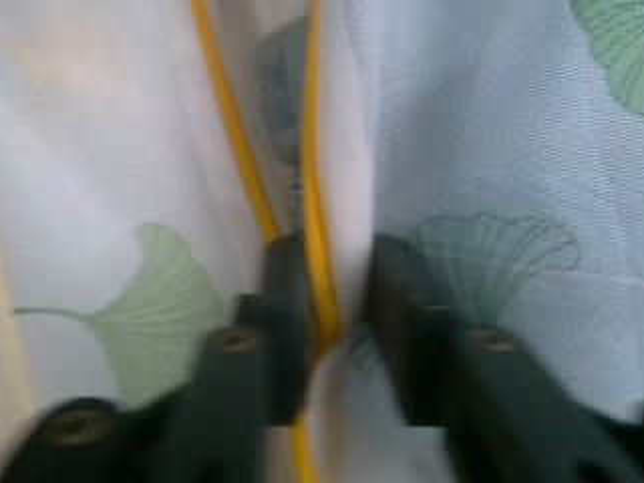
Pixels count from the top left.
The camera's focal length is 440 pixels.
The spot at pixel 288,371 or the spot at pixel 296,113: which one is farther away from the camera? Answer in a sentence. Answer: Between the spot at pixel 296,113 and the spot at pixel 288,371, the one that lies farther from the camera is the spot at pixel 296,113.
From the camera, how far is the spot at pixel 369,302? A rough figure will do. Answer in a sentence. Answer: In camera coordinates, the spot at pixel 369,302 has a depth of 4 inches.
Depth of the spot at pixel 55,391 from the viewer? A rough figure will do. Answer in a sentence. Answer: Relative to the camera, the spot at pixel 55,391 sits at a depth of 4 inches.
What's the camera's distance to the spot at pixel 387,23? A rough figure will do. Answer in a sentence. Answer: Measured from the camera, the spot at pixel 387,23 is 4 inches away.
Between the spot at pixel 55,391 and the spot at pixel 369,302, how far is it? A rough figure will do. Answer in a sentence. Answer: A string stretched from the spot at pixel 369,302 to the spot at pixel 55,391 would measure 3 inches.
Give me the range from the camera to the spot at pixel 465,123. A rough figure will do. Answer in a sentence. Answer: Along the camera's viewing axis, the spot at pixel 465,123 is 4 inches out.
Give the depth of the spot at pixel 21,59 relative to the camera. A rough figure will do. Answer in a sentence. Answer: In this image, the depth of the spot at pixel 21,59 is roughly 5 inches.
